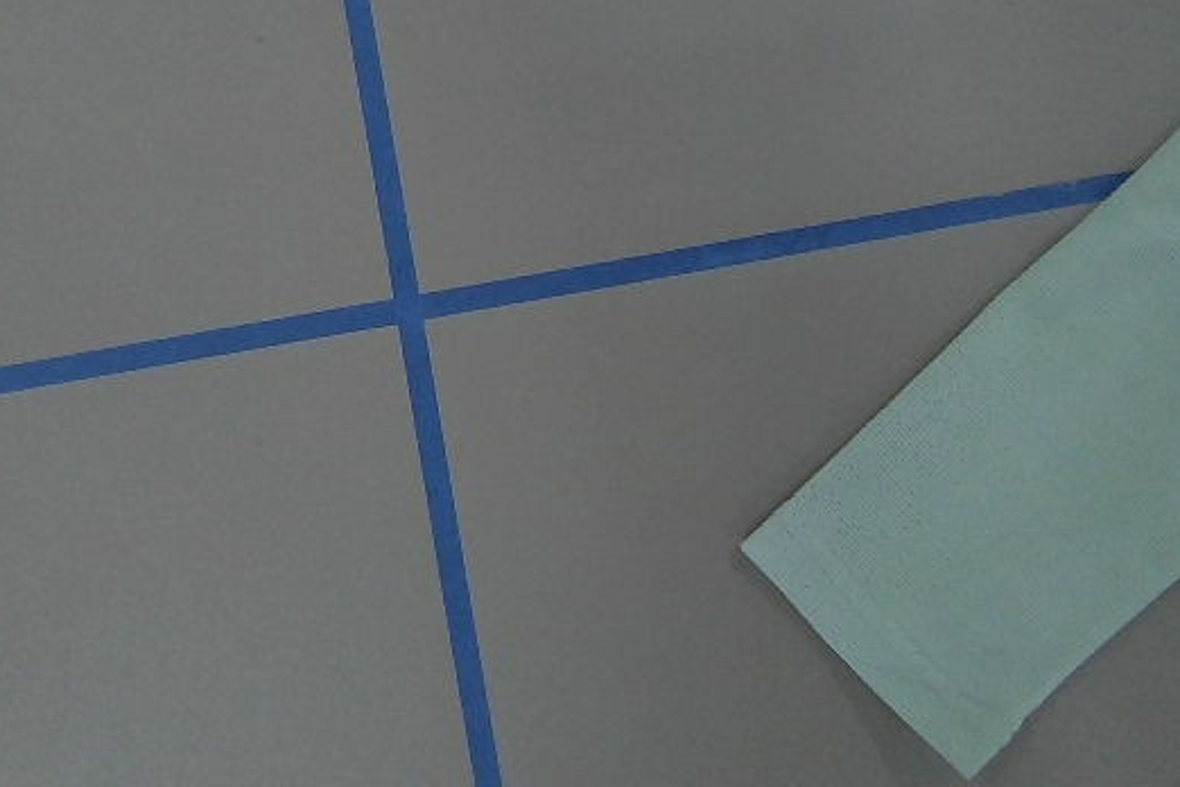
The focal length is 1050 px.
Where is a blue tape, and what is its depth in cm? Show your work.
Pixel: (946, 215)
Edge pixels: (426, 306), (1117, 185)
Span in pixels = √((1117 - 426)² + (306 - 185)²) = 702 px
True span ≈ 27.7 cm
Depth = focal length × true span / span in pixels = 1050 × 27.7 / 702 = 41.4 cm
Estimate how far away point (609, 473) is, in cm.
40.0
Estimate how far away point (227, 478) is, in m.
0.394
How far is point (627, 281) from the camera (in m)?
0.406
